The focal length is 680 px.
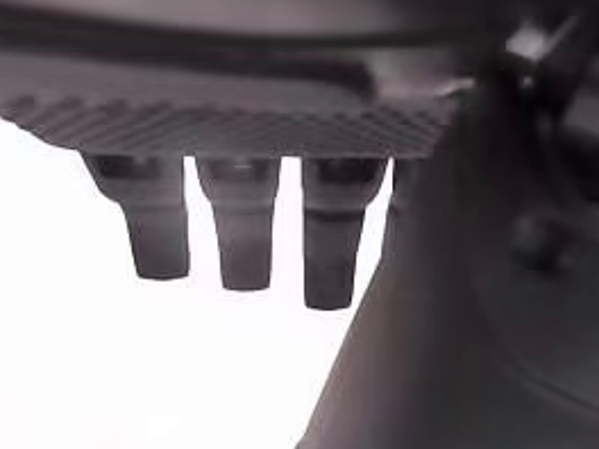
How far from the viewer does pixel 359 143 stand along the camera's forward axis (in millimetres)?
72

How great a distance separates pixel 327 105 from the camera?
5.9 centimetres

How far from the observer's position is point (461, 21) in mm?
48

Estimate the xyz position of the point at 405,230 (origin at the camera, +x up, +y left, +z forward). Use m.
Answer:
(-0.001, -0.010, 0.064)

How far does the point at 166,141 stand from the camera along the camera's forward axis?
0.082 m

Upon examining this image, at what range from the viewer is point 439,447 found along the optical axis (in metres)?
0.060

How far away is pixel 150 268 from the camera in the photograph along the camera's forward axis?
0.151 metres

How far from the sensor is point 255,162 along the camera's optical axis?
0.116m

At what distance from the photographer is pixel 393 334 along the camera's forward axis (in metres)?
0.063

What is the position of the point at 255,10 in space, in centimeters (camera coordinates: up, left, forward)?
(1.4, 0.3, 4.9)

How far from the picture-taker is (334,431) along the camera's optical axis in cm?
7.1

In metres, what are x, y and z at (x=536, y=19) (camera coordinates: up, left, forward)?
(0.013, -0.016, 0.047)
